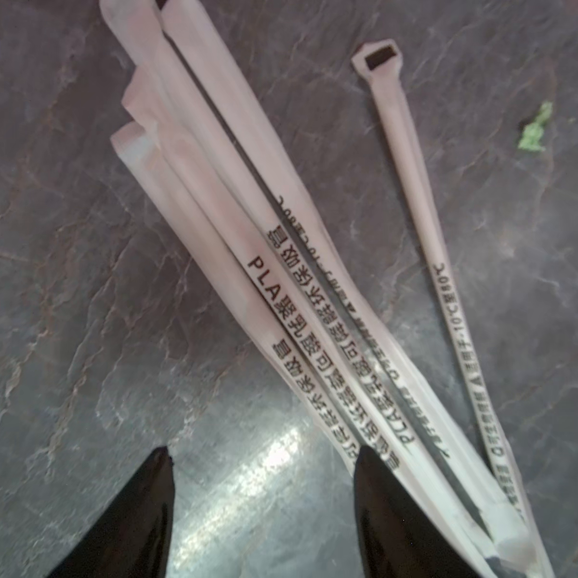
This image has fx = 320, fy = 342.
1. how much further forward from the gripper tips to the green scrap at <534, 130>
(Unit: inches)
The green scrap at <534, 130>: 2.5 in.
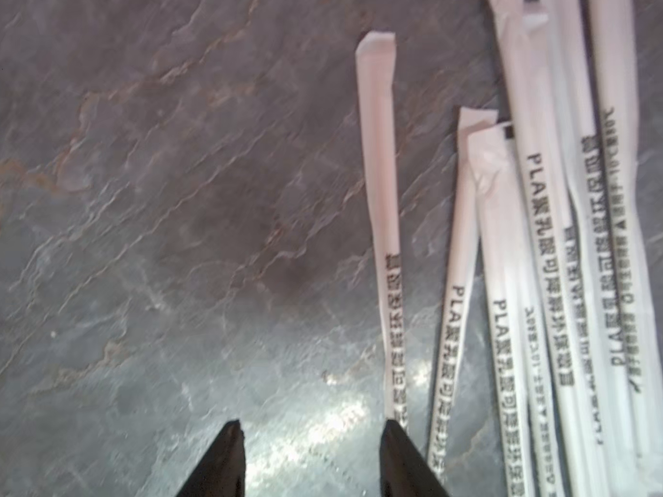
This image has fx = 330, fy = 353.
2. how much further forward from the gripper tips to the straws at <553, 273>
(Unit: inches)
The straws at <553, 273>: 2.3 in.
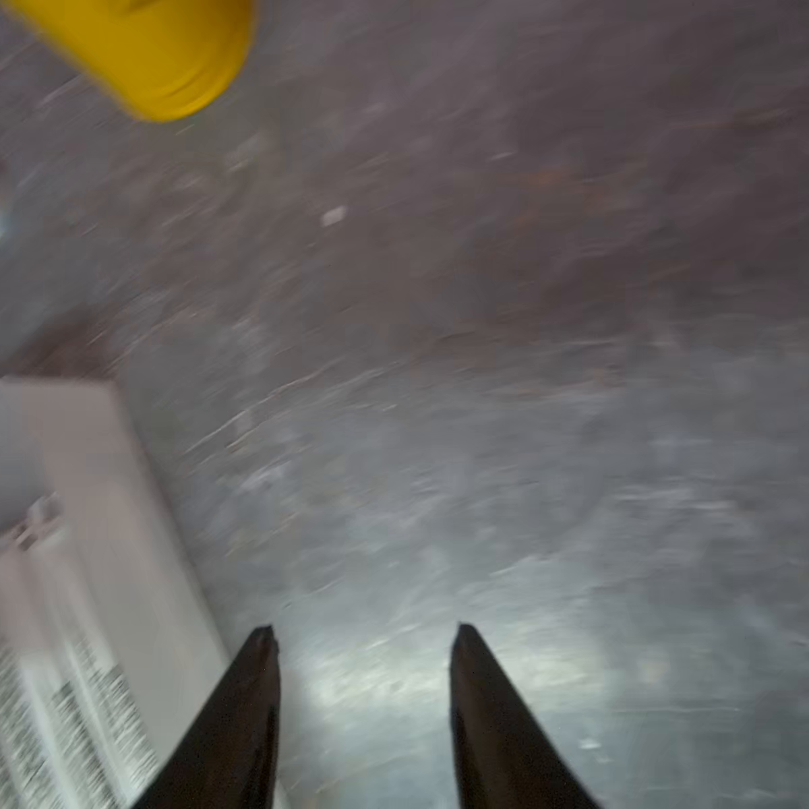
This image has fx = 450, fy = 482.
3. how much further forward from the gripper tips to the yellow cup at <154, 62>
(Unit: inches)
The yellow cup at <154, 62>: 7.8 in.
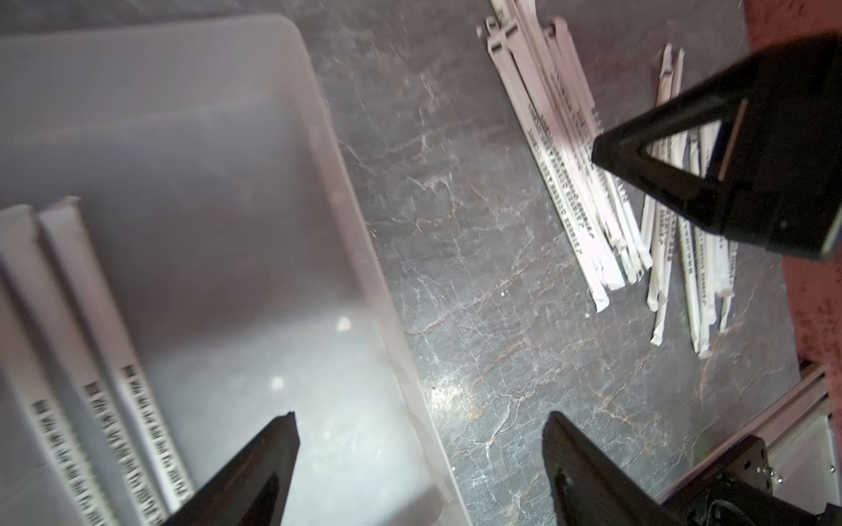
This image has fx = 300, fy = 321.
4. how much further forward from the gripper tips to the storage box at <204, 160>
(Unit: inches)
The storage box at <204, 160>: 4.3 in.
